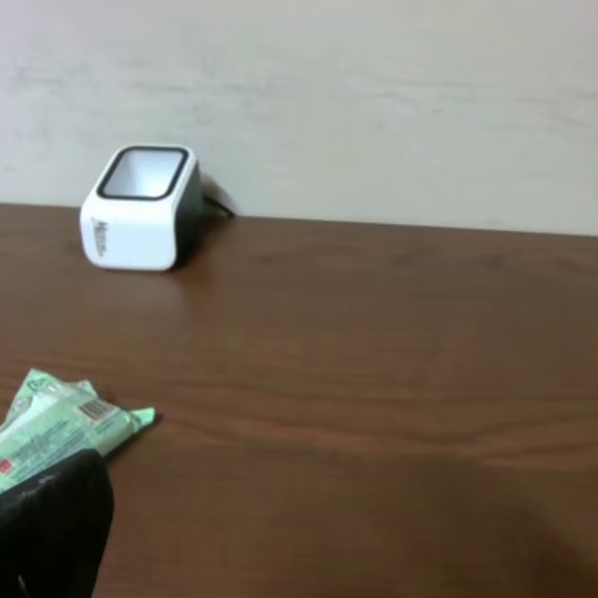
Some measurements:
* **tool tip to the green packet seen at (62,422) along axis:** 6.5 inches
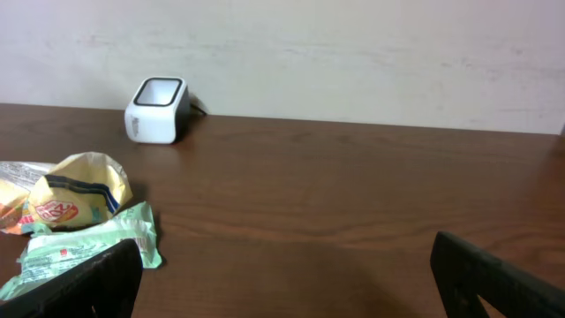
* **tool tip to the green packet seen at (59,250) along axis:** 5.0 inches
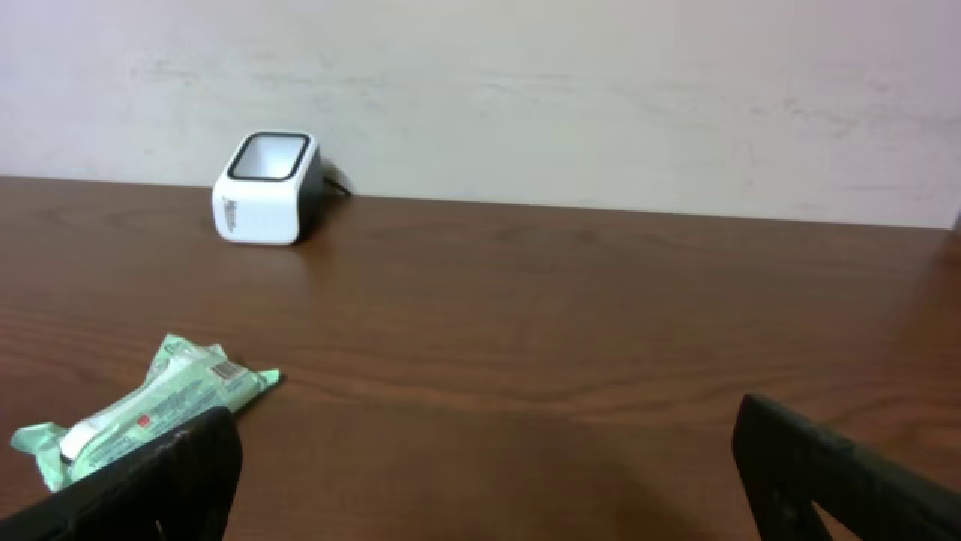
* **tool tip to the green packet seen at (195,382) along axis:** 6.5 inches
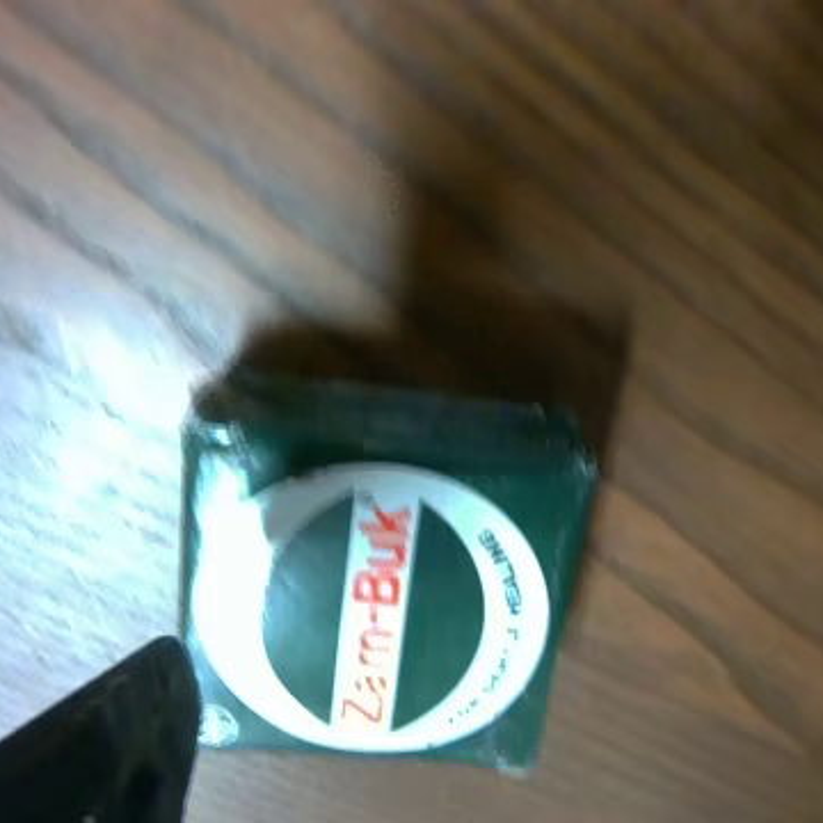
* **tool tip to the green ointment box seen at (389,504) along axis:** 0.7 inches
